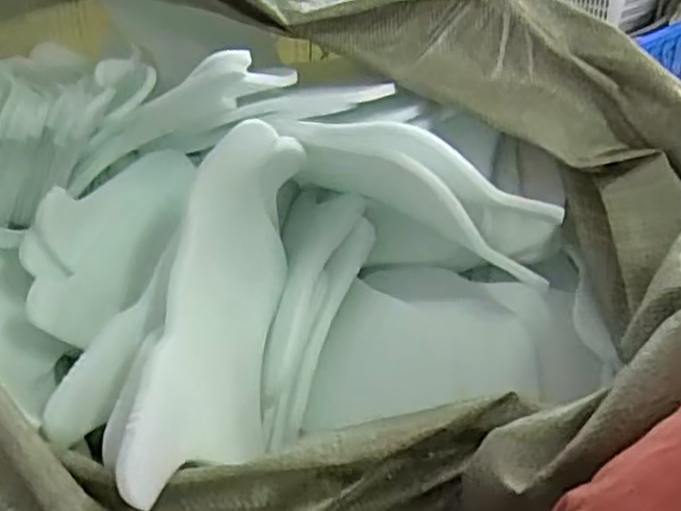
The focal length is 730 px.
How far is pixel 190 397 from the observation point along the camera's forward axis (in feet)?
1.372

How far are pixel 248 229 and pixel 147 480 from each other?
0.198 meters

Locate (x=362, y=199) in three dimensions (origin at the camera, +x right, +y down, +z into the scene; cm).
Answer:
(1.7, -4.6, 58.6)

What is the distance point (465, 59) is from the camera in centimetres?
56.8

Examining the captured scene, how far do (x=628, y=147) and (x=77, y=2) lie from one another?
1.601 ft

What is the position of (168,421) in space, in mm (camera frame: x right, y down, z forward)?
(-92, 88, 392)

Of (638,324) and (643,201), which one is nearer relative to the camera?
(638,324)

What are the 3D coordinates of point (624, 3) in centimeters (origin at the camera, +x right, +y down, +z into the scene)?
(75.5, -67.5, 194.5)

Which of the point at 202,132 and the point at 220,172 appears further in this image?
the point at 202,132

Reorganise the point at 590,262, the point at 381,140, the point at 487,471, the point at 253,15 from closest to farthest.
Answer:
1. the point at 487,471
2. the point at 381,140
3. the point at 590,262
4. the point at 253,15

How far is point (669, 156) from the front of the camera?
0.519 meters

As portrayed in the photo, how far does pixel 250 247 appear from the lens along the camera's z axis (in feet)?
1.701

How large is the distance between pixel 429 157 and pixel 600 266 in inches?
6.37

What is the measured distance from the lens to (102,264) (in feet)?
1.716

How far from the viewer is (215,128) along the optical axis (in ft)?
1.828

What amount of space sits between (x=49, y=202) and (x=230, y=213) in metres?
0.124

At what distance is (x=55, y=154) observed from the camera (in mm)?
553

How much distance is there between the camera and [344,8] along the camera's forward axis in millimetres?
574

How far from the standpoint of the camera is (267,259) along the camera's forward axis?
0.538 meters

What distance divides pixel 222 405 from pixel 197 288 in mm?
72

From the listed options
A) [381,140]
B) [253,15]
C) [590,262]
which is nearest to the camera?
[381,140]

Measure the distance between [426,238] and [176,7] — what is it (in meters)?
0.293
